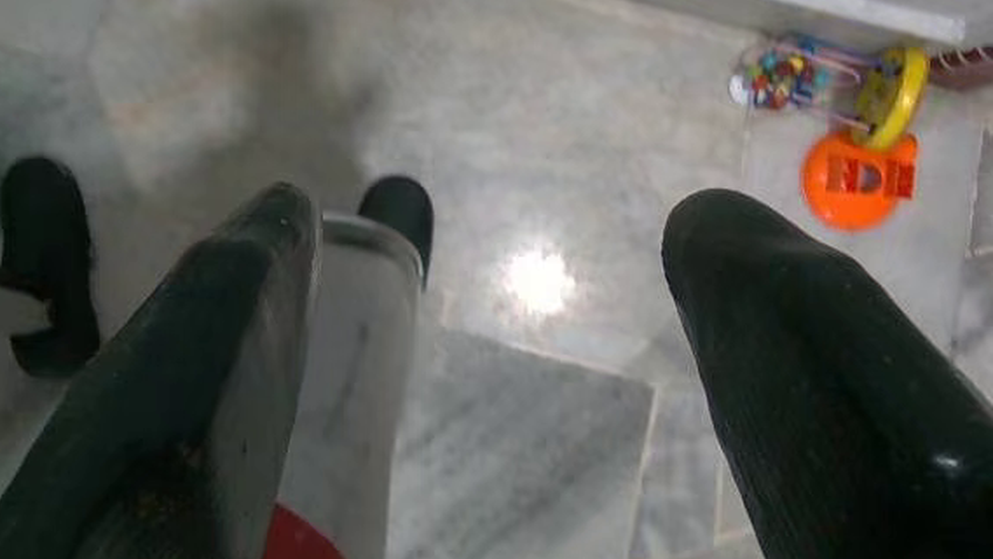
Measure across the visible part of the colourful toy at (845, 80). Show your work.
True size ≈ 13.6 cm
Opposite edges: (755, 49), (917, 105)
Apparent size = sqrt((917 - 755)^2 + (105 - 49)^2) = 171 px
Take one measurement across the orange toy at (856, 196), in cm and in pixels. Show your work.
True size ≈ 7.6 cm
Opposite edges: (854, 230), (860, 146)
Apparent size = sqrt((860 - 854)^2 + (230 - 146)^2) = 84 px
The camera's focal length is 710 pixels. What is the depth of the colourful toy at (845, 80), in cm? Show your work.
Distance = focal length * true size / apparent size = 710 * 13.6 / 171 = 56.5 cm
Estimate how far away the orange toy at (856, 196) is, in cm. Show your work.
Distance = focal length * true size / apparent size = 710 * 7.6 / 84 = 64.2 cm
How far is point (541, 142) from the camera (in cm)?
63.9
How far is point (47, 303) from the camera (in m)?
0.60
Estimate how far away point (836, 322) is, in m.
0.07
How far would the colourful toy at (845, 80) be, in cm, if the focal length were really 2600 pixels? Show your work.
Distance = focal length * true size / apparent size = 2600 * 13.6 / 171 = 206.8 cm
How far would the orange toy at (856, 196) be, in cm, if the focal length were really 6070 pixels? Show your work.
Distance = focal length * true size / apparent size = 6070 * 7.6 / 84 = 549.2 cm
